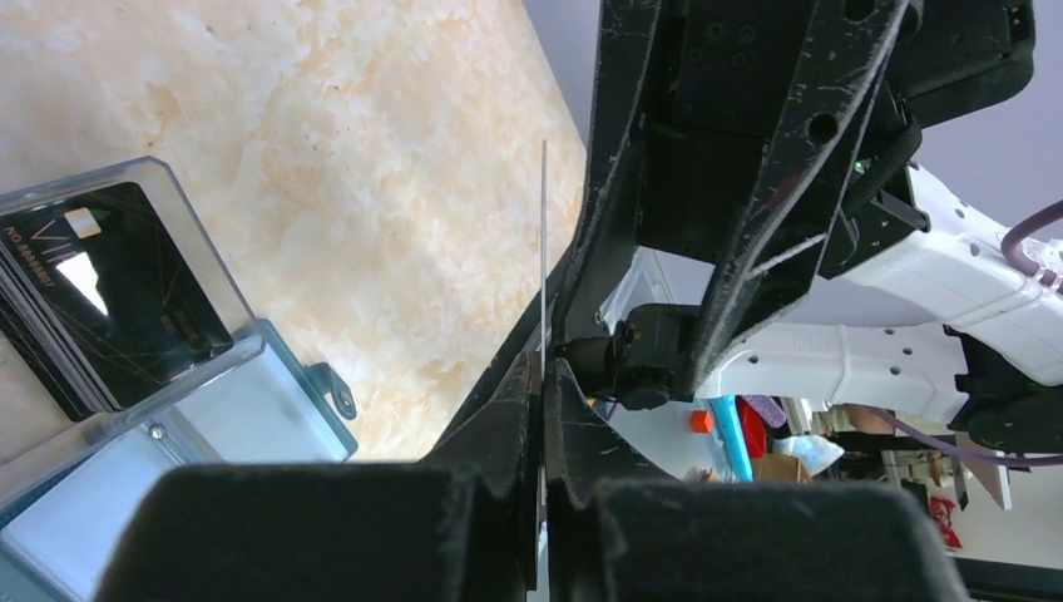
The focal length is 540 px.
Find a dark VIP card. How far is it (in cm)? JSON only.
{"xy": [90, 245], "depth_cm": 21.8}
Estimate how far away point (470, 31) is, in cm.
51.5
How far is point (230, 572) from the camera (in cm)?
2.9
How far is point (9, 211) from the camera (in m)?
0.202
